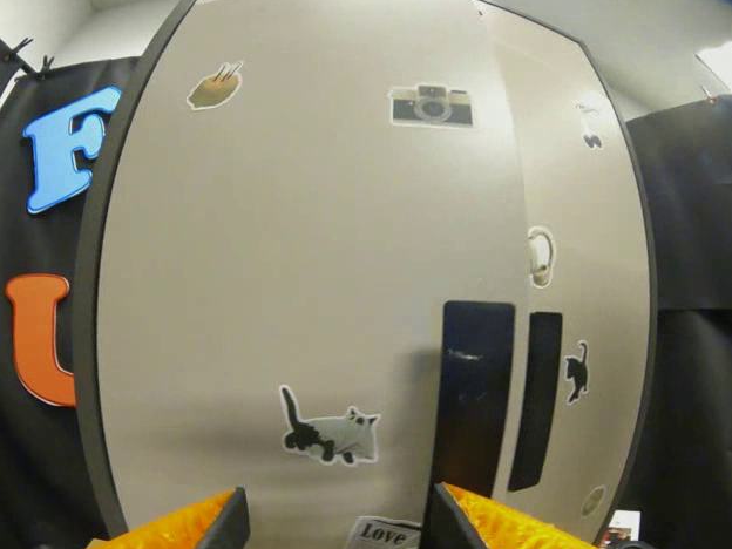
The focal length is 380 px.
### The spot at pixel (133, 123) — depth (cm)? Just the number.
19.9

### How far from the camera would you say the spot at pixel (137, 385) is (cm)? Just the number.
17.8

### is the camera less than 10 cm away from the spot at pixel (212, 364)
nope

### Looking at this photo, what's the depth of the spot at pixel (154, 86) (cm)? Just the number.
20.4

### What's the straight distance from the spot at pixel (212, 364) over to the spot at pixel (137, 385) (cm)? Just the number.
5.1

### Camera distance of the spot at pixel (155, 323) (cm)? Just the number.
18.6

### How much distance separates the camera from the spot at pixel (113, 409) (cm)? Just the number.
17.3

